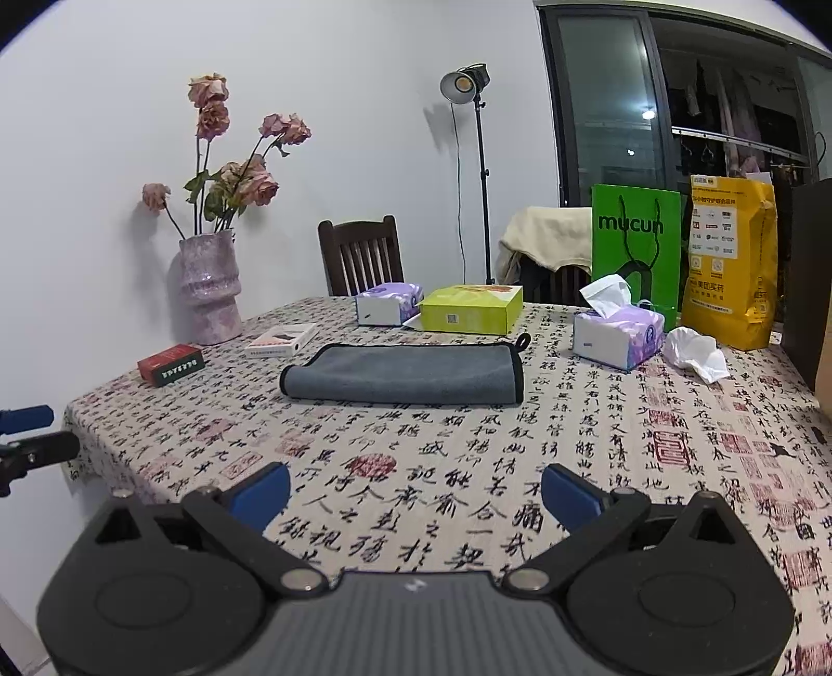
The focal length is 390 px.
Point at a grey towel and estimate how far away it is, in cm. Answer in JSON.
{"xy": [377, 374], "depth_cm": 47.7}
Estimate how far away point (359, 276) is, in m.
1.33
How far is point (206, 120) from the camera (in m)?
0.49
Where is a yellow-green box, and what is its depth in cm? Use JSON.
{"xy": [463, 308], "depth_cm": 66.5}
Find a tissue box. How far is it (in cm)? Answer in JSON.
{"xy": [619, 341], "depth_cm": 47.3}
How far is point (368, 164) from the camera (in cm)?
133.8
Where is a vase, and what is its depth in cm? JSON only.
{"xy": [209, 287], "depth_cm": 71.2}
